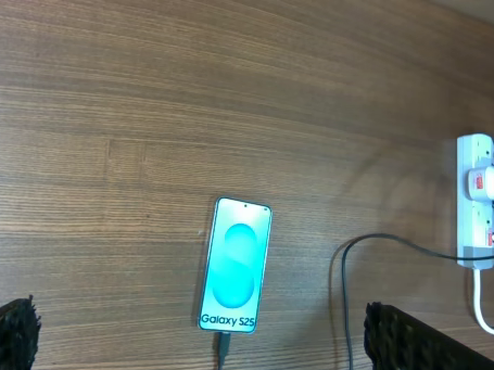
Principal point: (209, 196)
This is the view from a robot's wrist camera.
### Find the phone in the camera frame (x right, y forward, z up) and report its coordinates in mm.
(33, 397, -64)

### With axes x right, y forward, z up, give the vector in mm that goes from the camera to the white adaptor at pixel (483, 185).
(396, 500, 16)

